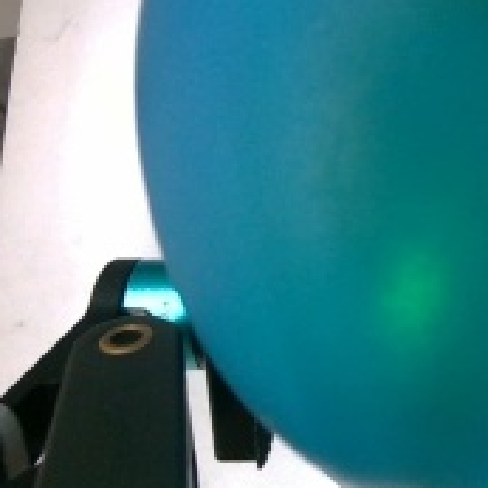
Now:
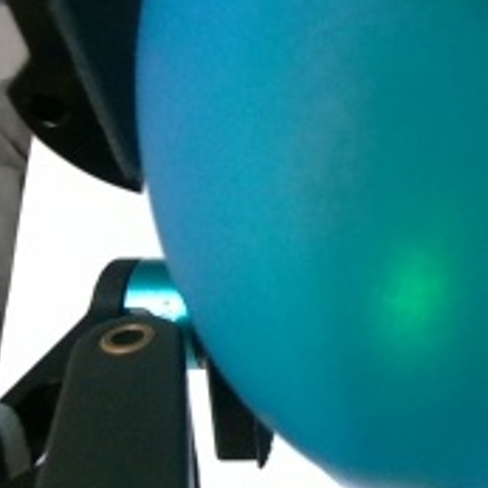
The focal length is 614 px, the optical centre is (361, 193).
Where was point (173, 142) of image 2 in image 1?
moved
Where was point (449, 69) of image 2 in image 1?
moved
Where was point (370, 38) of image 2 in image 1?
moved
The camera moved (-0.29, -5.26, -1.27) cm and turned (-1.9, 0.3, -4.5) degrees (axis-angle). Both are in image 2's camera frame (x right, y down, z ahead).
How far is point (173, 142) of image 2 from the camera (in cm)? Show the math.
In image 1: it moved, so can't triangulate
Depth: about 6.0 cm
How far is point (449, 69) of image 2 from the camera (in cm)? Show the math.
In image 1: it moved, so can't triangulate
Depth: about 4.6 cm
